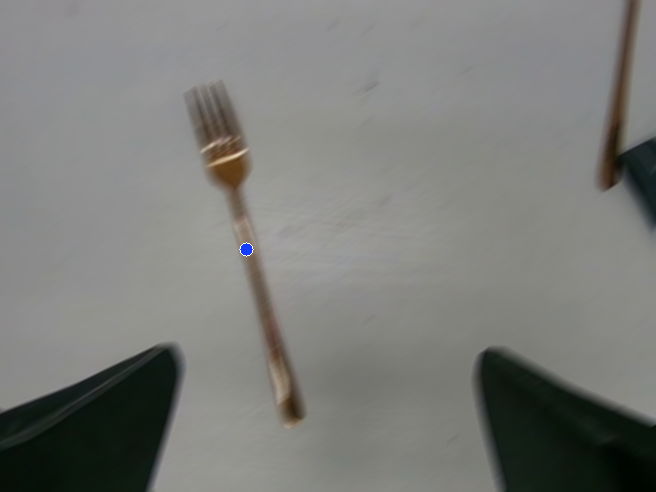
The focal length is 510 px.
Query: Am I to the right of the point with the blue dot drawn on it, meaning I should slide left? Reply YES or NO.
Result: YES
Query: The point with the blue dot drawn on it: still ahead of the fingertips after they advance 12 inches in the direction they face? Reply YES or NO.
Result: NO
